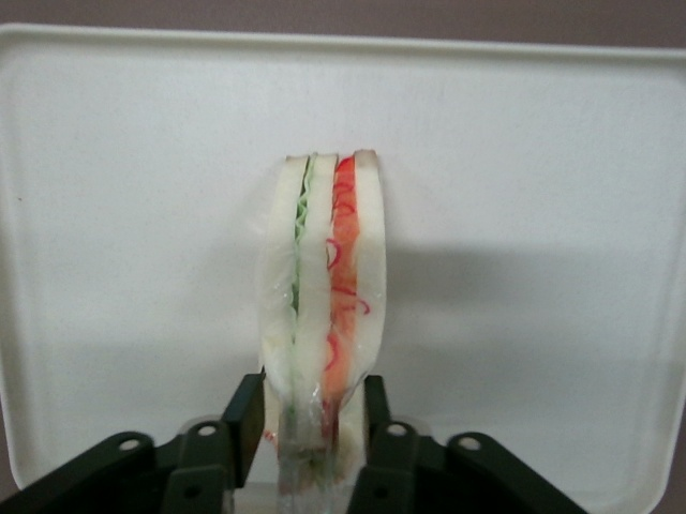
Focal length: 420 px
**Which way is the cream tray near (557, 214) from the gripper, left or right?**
right

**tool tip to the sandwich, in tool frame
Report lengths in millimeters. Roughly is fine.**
right: 3 millimetres, up: 35 millimetres, back: 2 millimetres

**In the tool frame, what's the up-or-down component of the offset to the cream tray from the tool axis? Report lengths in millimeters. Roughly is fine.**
up: 67 millimetres

